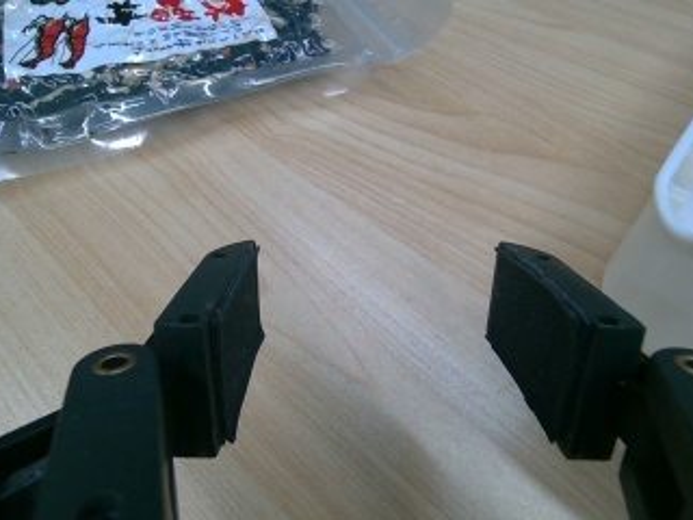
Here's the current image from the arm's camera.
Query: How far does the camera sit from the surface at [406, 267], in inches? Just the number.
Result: 6.6
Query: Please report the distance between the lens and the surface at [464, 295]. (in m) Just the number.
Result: 0.161
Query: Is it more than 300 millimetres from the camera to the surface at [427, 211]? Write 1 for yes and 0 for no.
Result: 0
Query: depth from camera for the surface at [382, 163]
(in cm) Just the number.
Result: 19.6
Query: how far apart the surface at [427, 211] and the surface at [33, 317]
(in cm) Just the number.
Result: 14.3
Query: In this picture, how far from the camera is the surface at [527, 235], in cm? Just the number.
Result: 17.6
